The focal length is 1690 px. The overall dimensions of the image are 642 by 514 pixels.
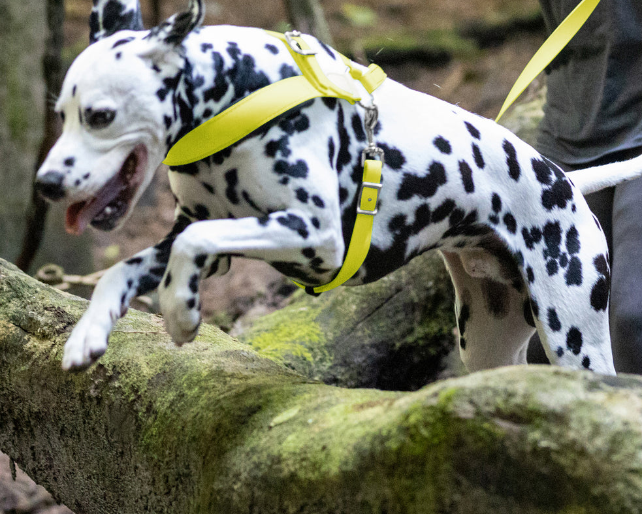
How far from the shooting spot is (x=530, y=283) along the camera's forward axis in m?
4.95

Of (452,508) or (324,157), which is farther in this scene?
(324,157)

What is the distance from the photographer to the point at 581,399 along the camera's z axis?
305 cm

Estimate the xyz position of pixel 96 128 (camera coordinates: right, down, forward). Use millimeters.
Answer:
(-496, -285, 3753)

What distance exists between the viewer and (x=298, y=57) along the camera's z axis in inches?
165

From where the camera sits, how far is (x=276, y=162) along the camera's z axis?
4.00 metres

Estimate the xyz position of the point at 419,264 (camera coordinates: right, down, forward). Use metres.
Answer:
(0.46, 0.03, 7.89)

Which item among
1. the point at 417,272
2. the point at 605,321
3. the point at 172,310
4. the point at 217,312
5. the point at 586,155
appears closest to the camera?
the point at 172,310

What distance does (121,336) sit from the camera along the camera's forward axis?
528 centimetres

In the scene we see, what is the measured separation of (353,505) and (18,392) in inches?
87.2

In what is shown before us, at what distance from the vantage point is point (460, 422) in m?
3.12

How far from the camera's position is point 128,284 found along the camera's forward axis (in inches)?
161

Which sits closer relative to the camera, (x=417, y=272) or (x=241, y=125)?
(x=241, y=125)

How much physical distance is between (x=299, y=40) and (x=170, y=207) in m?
9.84

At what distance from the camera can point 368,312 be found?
24.8ft

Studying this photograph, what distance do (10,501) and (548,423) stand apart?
19.0 feet

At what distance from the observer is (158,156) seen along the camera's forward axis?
398 cm

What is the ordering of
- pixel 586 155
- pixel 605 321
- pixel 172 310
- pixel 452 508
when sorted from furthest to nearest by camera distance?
pixel 586 155, pixel 605 321, pixel 172 310, pixel 452 508

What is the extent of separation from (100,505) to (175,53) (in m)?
1.81

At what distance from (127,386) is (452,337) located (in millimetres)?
3330

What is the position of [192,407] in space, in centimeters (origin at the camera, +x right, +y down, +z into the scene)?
(-35, 41, 453)

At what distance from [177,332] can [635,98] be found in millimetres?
2637
